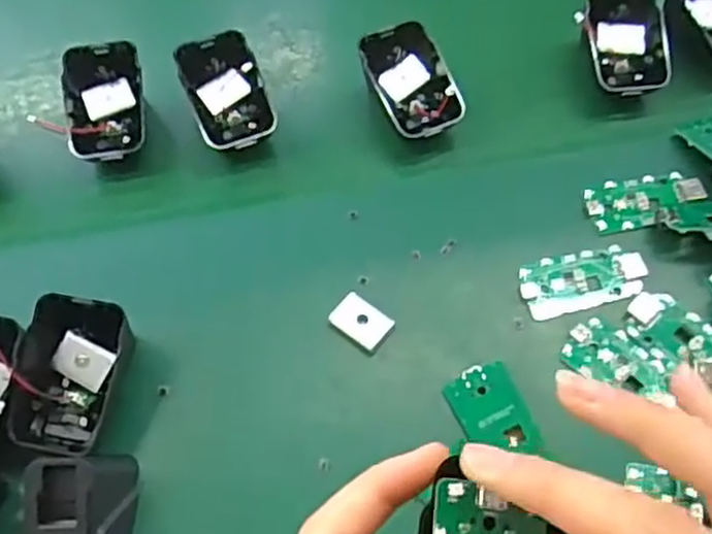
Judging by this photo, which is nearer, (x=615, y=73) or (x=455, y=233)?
(x=455, y=233)

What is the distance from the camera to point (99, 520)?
12.05 inches

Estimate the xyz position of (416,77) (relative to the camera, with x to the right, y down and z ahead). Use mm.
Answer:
(37, -115, 443)

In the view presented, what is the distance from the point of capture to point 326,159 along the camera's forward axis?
1.400ft

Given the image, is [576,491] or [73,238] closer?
[576,491]

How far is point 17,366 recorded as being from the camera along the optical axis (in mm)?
329

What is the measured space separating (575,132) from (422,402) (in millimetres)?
197

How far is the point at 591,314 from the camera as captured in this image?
37.1 centimetres

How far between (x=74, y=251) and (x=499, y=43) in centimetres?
29.9

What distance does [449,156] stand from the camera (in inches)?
16.98

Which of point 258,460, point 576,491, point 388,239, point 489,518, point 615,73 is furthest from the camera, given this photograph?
point 615,73

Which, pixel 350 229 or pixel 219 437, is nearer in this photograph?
pixel 219 437

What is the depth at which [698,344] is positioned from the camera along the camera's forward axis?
35.7 centimetres

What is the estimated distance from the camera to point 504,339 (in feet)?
1.20

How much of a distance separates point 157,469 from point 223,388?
1.90 inches

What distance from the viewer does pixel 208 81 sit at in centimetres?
43.1

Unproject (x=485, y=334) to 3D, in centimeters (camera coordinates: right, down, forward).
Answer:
(6.5, 3.4, 36.9)

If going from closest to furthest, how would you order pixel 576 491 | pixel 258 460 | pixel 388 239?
1. pixel 576 491
2. pixel 258 460
3. pixel 388 239

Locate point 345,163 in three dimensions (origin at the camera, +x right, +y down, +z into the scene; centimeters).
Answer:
(-0.6, -6.0, 42.4)

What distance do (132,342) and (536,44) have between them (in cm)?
31.4

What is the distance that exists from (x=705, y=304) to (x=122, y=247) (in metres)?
0.31

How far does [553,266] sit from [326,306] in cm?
12.1

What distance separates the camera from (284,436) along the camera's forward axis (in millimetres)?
355
